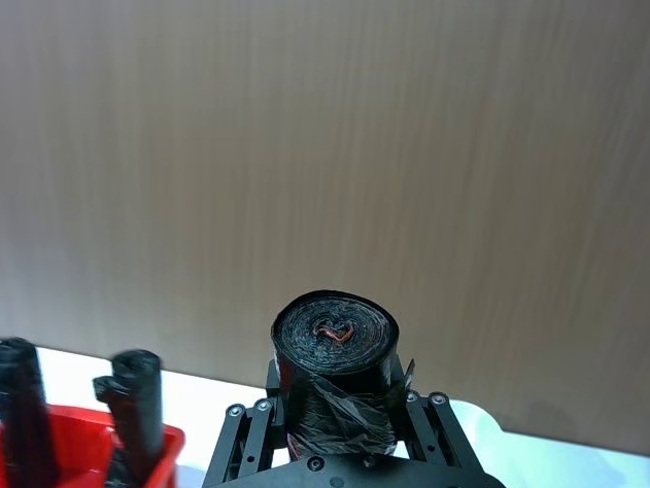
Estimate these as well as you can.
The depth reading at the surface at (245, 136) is 45.5 centimetres.
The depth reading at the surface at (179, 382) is 56.6 centimetres.
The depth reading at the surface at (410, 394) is 14.2 centimetres.
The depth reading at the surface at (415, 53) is 40.0 centimetres.
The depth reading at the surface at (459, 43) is 39.1 centimetres.
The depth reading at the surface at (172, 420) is 50.2 centimetres.
